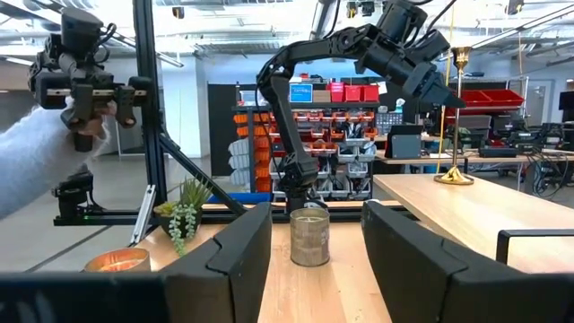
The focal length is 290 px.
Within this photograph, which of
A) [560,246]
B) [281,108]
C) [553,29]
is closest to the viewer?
[560,246]

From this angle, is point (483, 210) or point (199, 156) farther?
point (199, 156)

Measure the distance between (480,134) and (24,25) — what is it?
19.534ft

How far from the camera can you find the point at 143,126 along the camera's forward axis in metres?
0.711

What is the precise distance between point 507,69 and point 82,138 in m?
5.662

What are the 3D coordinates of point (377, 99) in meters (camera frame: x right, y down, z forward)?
(0.727, -0.522, 2.356)

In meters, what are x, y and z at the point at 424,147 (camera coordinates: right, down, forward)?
(1.311, -0.153, 2.773)

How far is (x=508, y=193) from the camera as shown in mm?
462

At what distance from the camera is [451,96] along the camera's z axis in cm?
50.8

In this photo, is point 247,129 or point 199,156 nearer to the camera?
point 247,129

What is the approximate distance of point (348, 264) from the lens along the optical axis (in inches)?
21.37

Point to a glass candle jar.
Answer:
(308, 235)

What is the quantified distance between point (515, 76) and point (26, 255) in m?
6.424

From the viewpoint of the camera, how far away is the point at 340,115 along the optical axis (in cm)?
239.2

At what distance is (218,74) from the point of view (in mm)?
4890

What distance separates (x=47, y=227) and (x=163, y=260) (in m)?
3.409

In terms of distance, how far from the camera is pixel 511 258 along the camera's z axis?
0.255m

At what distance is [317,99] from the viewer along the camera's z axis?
236.0 centimetres
